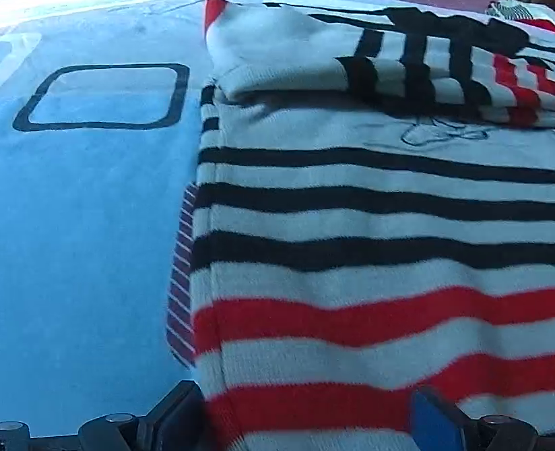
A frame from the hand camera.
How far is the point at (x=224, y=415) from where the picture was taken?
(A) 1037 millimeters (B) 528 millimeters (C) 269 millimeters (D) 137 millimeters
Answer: D
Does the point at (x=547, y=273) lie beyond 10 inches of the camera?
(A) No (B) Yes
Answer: A
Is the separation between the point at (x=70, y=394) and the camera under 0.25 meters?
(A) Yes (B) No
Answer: A
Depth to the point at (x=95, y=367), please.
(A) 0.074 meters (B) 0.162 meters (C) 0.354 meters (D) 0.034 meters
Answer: B
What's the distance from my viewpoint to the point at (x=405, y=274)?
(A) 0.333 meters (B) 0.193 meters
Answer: B
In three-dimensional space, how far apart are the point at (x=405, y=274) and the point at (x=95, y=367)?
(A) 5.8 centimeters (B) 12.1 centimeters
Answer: B
